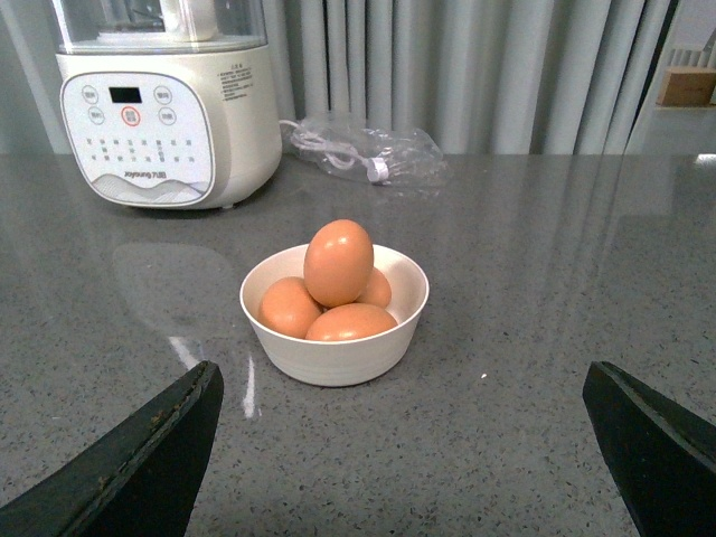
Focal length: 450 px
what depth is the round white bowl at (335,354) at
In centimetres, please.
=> From where the picture was taken, the round white bowl at (335,354) is about 23.5 centimetres away.
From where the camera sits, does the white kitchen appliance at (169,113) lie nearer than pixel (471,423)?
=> No.
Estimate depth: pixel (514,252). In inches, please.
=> The distance from the camera to pixel (514,252) is 16.3 inches.
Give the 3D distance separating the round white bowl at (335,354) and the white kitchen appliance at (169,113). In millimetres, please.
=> The distance separating the round white bowl at (335,354) and the white kitchen appliance at (169,113) is roughly 303 millimetres.
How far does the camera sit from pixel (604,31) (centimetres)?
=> Relative to the camera, pixel (604,31) sits at a depth of 61.0 centimetres.
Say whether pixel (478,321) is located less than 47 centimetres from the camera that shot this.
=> Yes.
